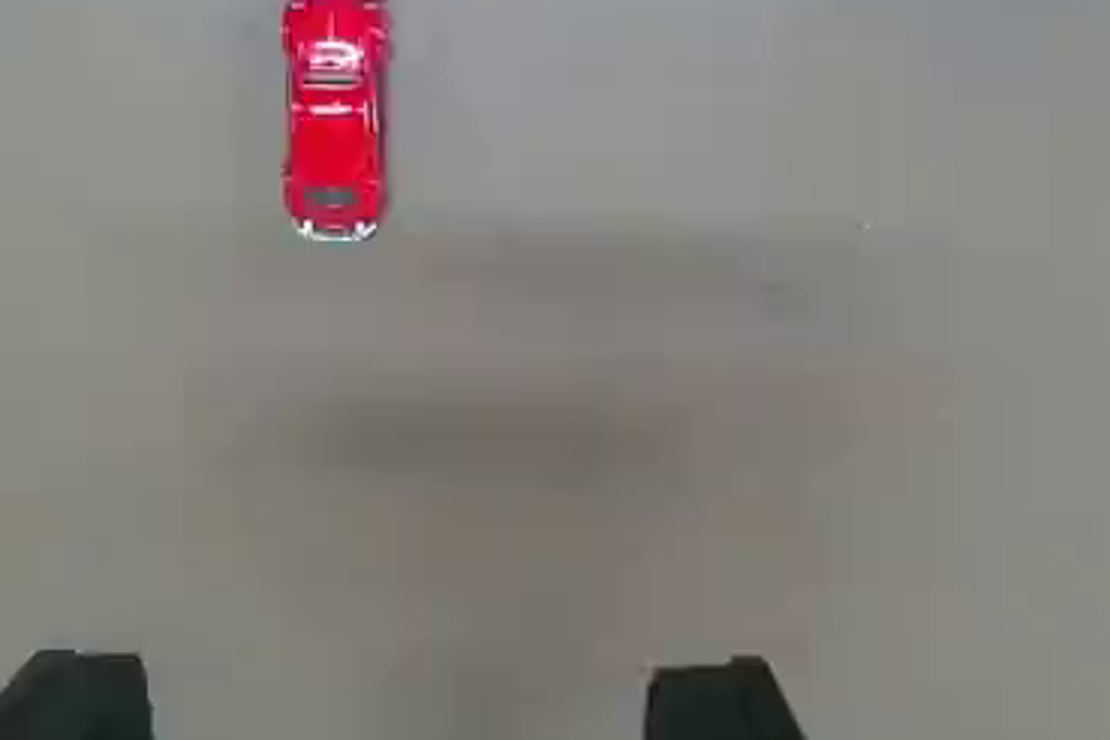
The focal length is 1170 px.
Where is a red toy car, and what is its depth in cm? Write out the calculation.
Pixel: (335, 109)
Endpoints: (287, 111), (386, 111)
Size in the image = 386 - 287 = 99 px
Physical size ≈ 4.4 cm
Distance = focal length * physical size / size in the image = 1170 * 4.4 / 99 = 52.0 cm
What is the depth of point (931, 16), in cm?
52.8
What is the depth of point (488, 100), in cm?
53.8
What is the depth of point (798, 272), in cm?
55.9
